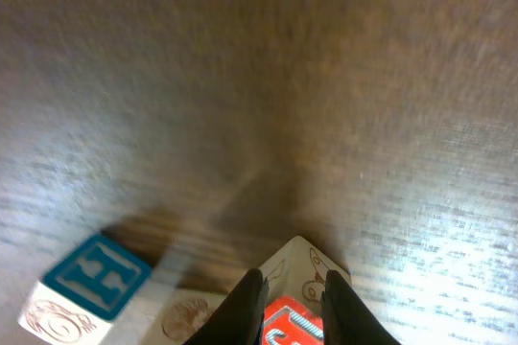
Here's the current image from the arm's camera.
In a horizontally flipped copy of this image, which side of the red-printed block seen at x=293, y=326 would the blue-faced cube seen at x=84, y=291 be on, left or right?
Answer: Right.
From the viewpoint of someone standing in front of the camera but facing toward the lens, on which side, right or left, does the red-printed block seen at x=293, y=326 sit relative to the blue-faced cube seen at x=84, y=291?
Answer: Left.
